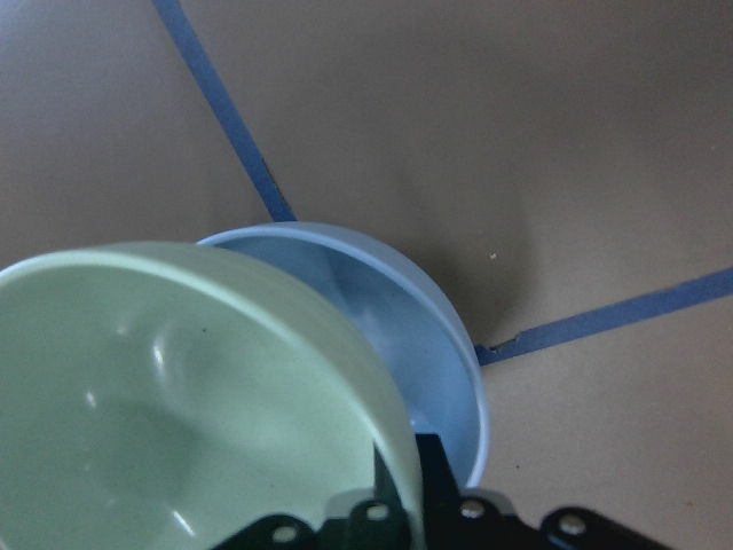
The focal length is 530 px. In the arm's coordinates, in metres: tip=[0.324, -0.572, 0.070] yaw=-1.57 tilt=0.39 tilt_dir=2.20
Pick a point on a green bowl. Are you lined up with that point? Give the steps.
Green bowl: pixel (173, 401)
Spot straight below the gripper: (443, 374)
Gap right in the picture ~ -0.078 m
Gap up in the picture ~ 0.012 m, after correcting for the viewing angle (in raw pixels, the point is below the landing spot)
Picture right, in the arm's axes = (cos(yaw), sin(yaw)) = (cos(-1.57), sin(-1.57)) = (0.001, -1.000)
Picture up, in the arm's axes = (-sin(yaw), cos(yaw)) = (1.000, 0.001)
Move = gap right * picture right + gap up * picture up = -0.078 * (0.001, -1.000) + 0.012 * (1.000, 0.001) = (0.012, 0.078) m
Target = tip + move = (0.324, -0.572) + (0.012, 0.078) = (0.336, -0.494) m
Distance to move = sqrt(0.012**2 + 0.078**2) = 0.079 m
Lined up (within 0.02 m)? 0.079 >= 0.02, so no
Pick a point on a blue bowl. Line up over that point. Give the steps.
Blue bowl: pixel (389, 311)
Spot straight below the gripper: (443, 374)
Gap right in the picture ~ -0.023 m
Gap up in the picture ~ 0.023 m
Picture right, in the arm's axes = (cos(yaw), sin(yaw)) = (cos(-1.57), sin(-1.57)) = (0.001, -1.000)
Picture up, in the arm's axes = (-sin(yaw), cos(yaw)) = (1.000, 0.001)
Move = gap right * picture right + gap up * picture up = -0.023 * (0.001, -1.000) + 0.023 * (1.000, 0.001) = (0.023, 0.023) m
Target = tip + move = (0.324, -0.572) + (0.023, 0.023) = (0.347, -0.549) m
Distance to move = sqrt(0.023**2 + 0.023**2) = 0.033 m
Lined up already (within 0.02 m)? 0.033 >= 0.02, so no
